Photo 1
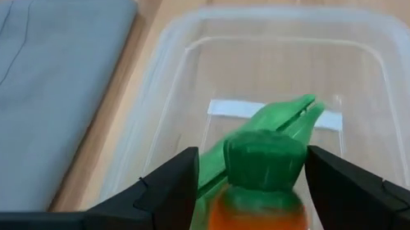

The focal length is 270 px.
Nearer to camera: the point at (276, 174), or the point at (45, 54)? The point at (276, 174)
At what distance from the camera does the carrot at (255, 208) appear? 9.6 centimetres
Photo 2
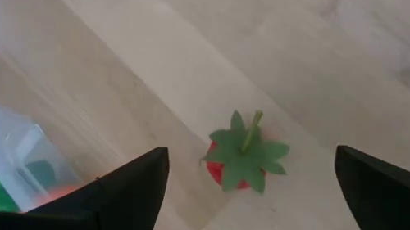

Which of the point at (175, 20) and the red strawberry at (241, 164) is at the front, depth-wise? The red strawberry at (241, 164)
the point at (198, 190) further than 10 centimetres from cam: Yes
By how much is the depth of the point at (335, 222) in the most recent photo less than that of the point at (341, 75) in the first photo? 3.4 centimetres
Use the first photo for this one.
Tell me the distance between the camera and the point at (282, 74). 18.2 centimetres
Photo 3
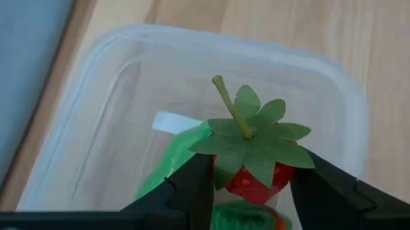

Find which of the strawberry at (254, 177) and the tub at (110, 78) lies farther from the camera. The tub
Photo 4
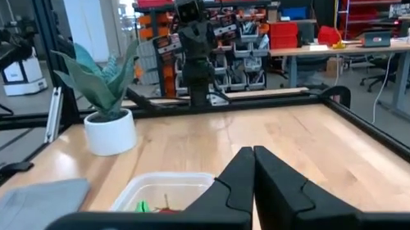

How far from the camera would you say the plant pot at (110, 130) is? 55.2 centimetres
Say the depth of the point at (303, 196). 6.3 centimetres
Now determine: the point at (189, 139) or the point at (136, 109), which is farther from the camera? The point at (136, 109)
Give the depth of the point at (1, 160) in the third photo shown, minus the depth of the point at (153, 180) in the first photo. 9.3 centimetres
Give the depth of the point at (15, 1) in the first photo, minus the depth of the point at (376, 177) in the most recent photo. -16.3 centimetres
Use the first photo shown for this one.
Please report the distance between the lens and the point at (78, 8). 22.7 centimetres
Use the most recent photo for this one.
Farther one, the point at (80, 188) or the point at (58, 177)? The point at (58, 177)
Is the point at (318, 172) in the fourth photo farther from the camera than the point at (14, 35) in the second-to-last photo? Yes
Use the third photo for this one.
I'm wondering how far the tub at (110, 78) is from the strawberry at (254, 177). 13.0 centimetres
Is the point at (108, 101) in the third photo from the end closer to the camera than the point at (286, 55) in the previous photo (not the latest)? No
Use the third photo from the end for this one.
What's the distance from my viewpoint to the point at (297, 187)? 14.5 centimetres
